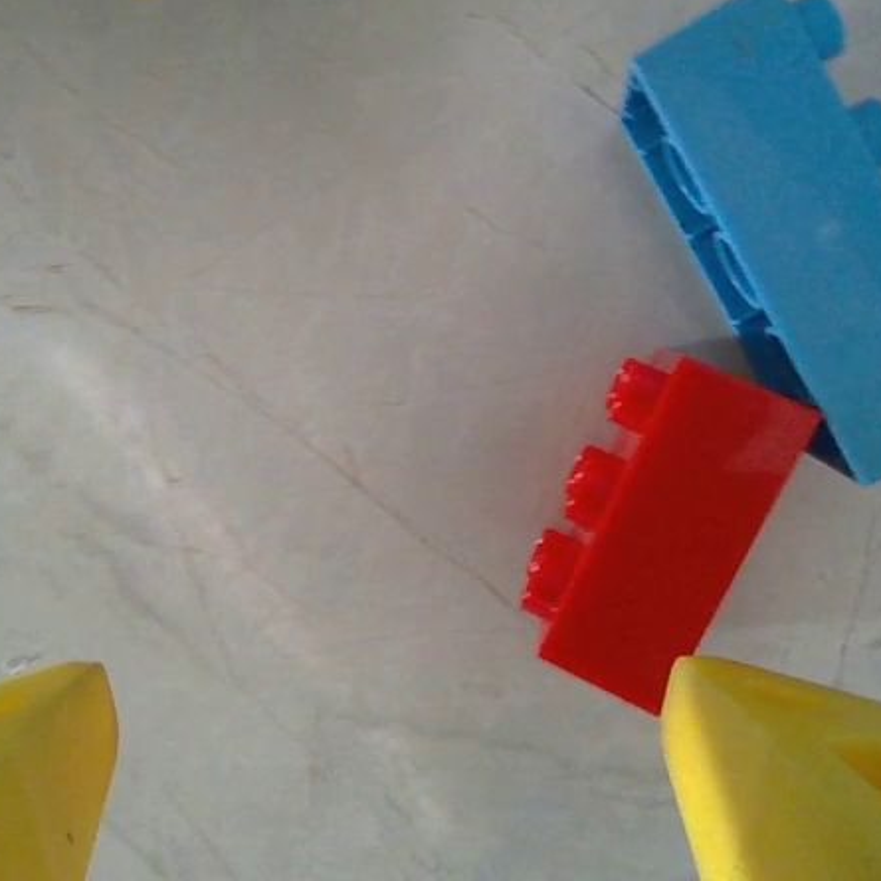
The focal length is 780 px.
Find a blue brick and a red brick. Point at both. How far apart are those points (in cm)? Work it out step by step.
Blue brick: pixel (820, 230), depth ≈ 9.7 cm
Red brick: pixel (660, 535), depth ≈ 10.6 cm
Gap in the image plane ≈ 4.3 cm
Depth gap = 10.6 − 9.7 = 0.9 cm
Distance = √(gap in the image plane² + depth gap²) = √(4.3² + 0.9²) = 4.4 cm
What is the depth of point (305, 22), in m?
0.141
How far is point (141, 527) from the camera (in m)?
0.162
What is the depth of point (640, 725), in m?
0.141
